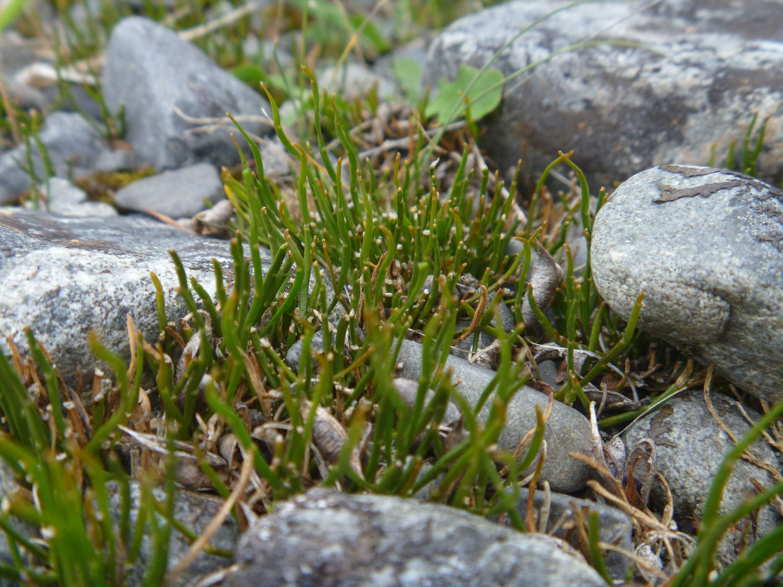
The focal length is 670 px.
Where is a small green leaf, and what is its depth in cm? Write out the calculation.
Position in the image: (459, 94)
Opposite edges: (425, 112), (502, 79)
Size in the image = sqrt((502 - 425)^2 + (112 - 79)^2) = 84 px
Real size ≈ 2.7 cm
Depth = focal length * real size / size in the image = 670 * 2.7 / 84 = 21.5 cm
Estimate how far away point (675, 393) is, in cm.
14.9
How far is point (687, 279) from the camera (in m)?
0.13
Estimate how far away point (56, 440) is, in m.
0.13
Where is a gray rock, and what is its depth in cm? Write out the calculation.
Position in the image: (519, 419)
Opposite edges: (403, 342), (588, 469)
Size in the image = sqrt((588 - 403)^2 + (469 - 342)^2) = 224 px
Real size ≈ 4.5 cm
Depth = focal length * real size / size in the image = 670 * 4.5 / 224 = 13.5 cm
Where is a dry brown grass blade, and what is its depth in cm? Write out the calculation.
Position in the image: (533, 489)
Opposite edges: (528, 531), (543, 441)
Size in the image = sqrt((543 - 528)^2 + (531 - 441)^2) = 91 px
Real size ≈ 1.6 cm
Depth = focal length * real size / size in the image = 670 * 1.6 / 91 = 11.8 cm
